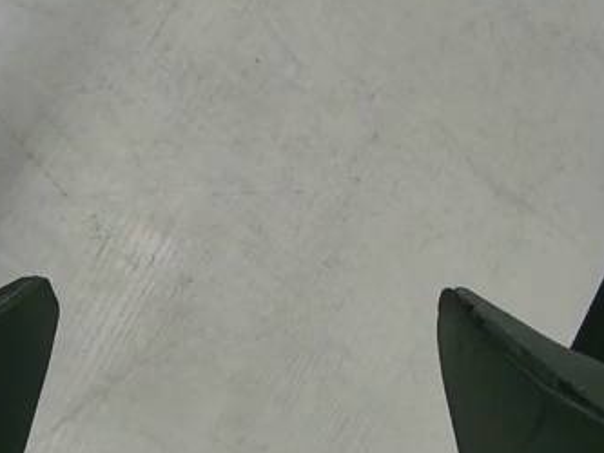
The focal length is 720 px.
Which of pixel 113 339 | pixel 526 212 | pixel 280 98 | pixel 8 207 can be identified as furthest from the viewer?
pixel 526 212

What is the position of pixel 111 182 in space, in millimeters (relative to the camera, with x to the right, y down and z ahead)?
(-82, -19, 303)

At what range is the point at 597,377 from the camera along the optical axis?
0.320 ft

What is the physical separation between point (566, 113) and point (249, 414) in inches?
10.00

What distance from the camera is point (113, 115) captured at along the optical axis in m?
0.30

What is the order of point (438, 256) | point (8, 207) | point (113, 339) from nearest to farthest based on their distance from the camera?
1. point (8, 207)
2. point (113, 339)
3. point (438, 256)

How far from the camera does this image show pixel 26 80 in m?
0.28

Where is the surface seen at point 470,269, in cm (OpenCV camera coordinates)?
(9.4, 2.4, 40.5)

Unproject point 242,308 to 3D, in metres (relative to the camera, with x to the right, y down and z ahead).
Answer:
(-0.029, 0.039, 0.340)

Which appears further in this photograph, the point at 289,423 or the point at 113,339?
the point at 289,423

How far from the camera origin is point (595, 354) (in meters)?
0.46

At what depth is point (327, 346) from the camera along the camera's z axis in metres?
0.36

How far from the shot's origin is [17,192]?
28.5 cm

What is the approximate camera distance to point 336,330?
367mm

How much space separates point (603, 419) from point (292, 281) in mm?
272

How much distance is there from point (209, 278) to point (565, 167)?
0.760 ft

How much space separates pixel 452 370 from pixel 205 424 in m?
0.22

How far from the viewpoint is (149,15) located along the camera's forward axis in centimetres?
30.3

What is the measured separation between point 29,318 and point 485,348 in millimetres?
83

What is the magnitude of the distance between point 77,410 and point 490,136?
0.26m

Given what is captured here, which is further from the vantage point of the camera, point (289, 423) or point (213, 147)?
point (289, 423)

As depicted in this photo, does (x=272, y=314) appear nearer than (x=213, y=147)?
No

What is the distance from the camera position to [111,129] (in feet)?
0.99
